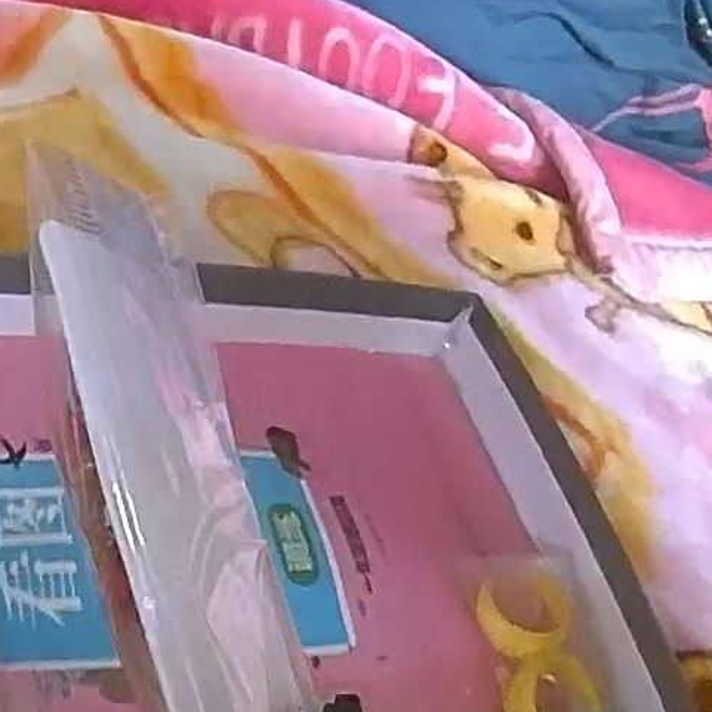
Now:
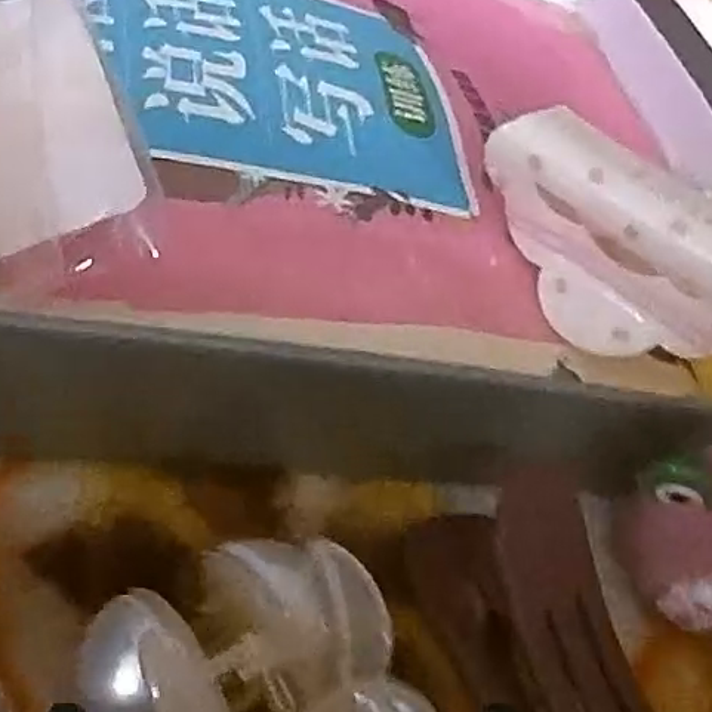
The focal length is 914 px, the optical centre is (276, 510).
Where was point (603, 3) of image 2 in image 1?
[462, 354]
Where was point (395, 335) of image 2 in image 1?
out of view
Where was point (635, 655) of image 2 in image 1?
out of view
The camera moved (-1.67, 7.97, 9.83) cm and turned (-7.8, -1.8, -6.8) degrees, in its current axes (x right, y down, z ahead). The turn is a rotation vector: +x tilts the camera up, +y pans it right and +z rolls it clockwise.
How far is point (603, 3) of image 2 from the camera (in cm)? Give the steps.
Match in image 1: (462, 354)
Lens distortion: too large to triangulate
Depth ≈ 29.5 cm
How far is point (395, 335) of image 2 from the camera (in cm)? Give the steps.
Match in image 1: out of view, so can't triangulate
Depth ≈ 18.0 cm
